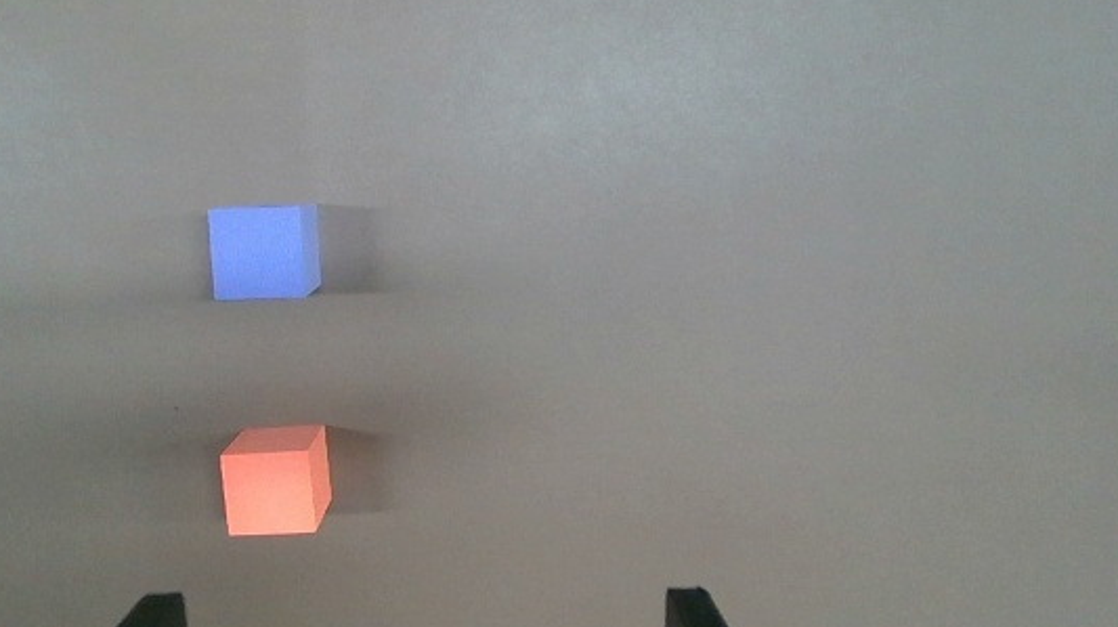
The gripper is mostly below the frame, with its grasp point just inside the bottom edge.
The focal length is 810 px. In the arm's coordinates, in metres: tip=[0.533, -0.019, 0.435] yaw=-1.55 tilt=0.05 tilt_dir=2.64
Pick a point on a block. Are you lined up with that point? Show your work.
Block: at (273, 468)
Spot straight below the gripper: (476, 295)
Gap right in the image ≈ -0.138 m
Gap up in the image ≈ -0.110 m
Image right, in the arm's axes = (cos(yaw), sin(yaw)) = (cos(-1.55), sin(-1.55)) = (0.021, -1.000)
Image up, in the arm's axes = (-sin(yaw), cos(yaw)) = (1.000, 0.021)
Move = gap right × image right + gap up × image up = -0.138 × (0.021, -1.000) + (-0.110) × (1.000, 0.021) = (-0.113, 0.136) m
Goal = tip + move = (0.533, -0.019) + (-0.113, 0.136) = (0.420, 0.117) m
Distance to move = √((-0.113)² + 0.136²) = 0.177 m
Lined up (within 0.02 m)? 0.177 ≥ 0.02, so no
